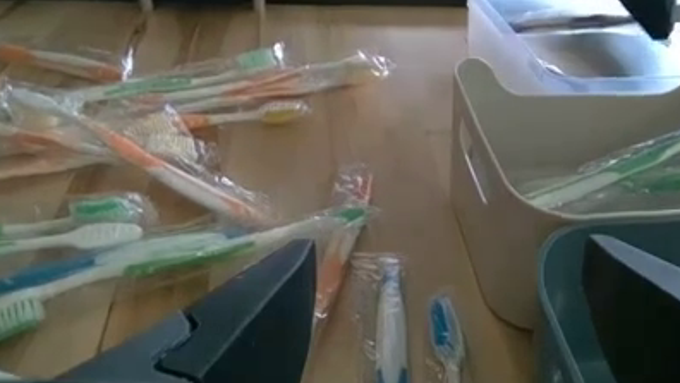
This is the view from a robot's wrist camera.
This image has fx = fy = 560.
Suppose the green toothbrush at <119, 206> and the blue toothbrush at <390, 340> trade spots. Would the green toothbrush at <119, 206> then be the one farther left in the image?
(1) yes
(2) no
=> (2) no
For a narrow frame that holds only half the photo, left or right, which half should go in so the green toothbrush at <119, 206> is excluded?
(1) right
(2) left
=> (1) right
To keep the part of the beige bin at <521, 134> in the shot while discarding one half, left or right, which half goes?
(1) right
(2) left
=> (2) left
